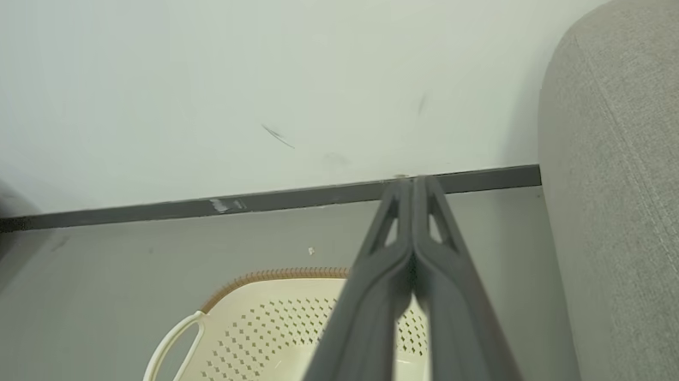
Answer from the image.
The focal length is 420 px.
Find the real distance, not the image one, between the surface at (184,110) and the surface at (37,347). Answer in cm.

48.5 centimetres

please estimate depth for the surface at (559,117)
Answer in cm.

36.9 centimetres

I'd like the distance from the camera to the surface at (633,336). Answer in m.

0.211 metres

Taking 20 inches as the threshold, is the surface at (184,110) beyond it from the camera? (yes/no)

yes

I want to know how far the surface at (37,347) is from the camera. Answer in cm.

78.8 centimetres

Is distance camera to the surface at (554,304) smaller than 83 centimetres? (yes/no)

yes

